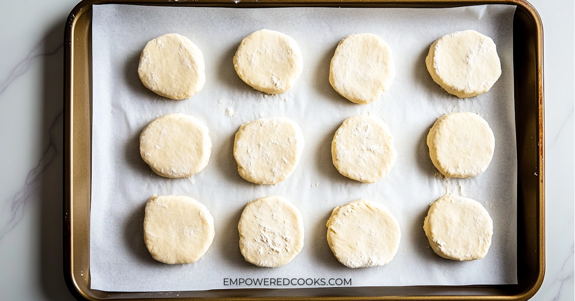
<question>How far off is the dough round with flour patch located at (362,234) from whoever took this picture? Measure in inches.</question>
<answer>16.6 inches.</answer>
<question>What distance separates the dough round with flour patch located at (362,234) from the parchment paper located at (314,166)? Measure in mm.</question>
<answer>77 millimeters.</answer>
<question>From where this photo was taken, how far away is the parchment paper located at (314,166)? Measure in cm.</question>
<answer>43.3 centimeters.</answer>
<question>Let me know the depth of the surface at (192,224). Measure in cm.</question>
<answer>41.8 centimeters.</answer>
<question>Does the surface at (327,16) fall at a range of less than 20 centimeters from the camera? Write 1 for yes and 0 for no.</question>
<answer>0</answer>
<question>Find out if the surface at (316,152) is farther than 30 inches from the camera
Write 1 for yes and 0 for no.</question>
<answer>0</answer>
